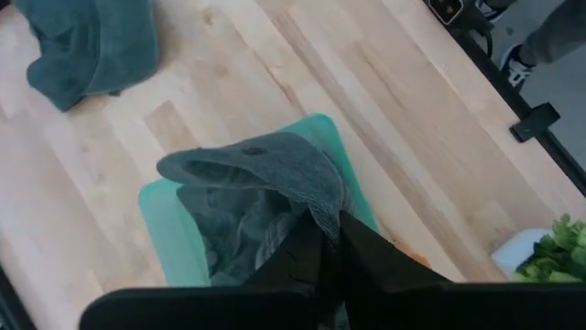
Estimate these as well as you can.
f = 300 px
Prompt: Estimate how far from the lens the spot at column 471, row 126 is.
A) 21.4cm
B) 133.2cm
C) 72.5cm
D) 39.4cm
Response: D

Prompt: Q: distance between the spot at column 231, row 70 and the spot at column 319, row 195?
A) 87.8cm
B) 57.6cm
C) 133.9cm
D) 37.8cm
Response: D

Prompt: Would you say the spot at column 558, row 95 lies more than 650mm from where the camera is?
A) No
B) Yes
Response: B

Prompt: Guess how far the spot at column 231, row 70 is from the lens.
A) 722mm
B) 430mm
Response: B

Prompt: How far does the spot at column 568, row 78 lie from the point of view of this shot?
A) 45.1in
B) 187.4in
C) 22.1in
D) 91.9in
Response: A

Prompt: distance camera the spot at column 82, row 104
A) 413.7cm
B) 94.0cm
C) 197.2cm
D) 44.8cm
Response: D

